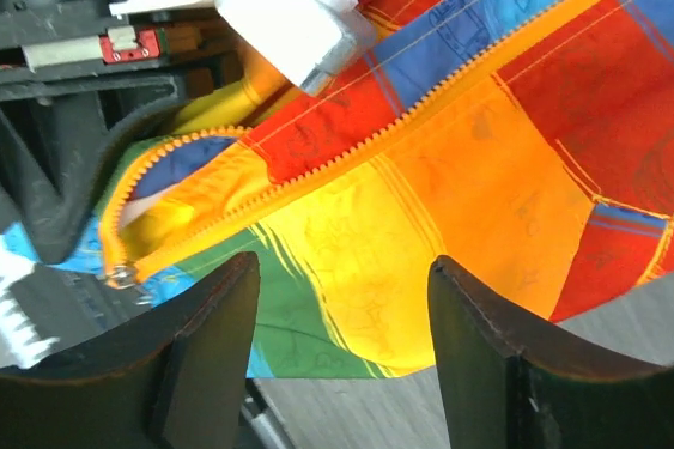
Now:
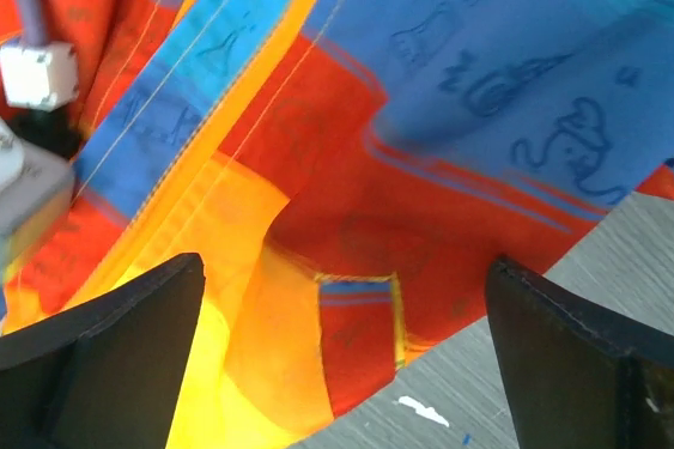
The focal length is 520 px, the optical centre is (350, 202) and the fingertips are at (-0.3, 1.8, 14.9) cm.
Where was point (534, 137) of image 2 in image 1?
out of view
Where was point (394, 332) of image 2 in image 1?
[648, 264]
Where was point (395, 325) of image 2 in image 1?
[652, 258]
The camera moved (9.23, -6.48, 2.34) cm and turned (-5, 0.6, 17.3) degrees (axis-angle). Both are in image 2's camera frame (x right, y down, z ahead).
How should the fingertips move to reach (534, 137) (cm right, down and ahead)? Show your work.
In image 1: out of view, so can't triangulate
Depth by eye ≈ 13.1 cm
Right of the camera = (x − centre x) × depth / focal length = (534 − 350) × 13.1 / 520 = 4.6 cm
Down from the camera = (y − centre y) × depth / focal length = (137 − 202) × 13.1 / 520 = -1.6 cm
From the fingertips = (right, down, depth) − fingertips = (4.6, -1.6, 13.1) − (-0.3, 1.8, 14.9) = (4.9, -3.4, -1.8) cm
Between the fingers? no
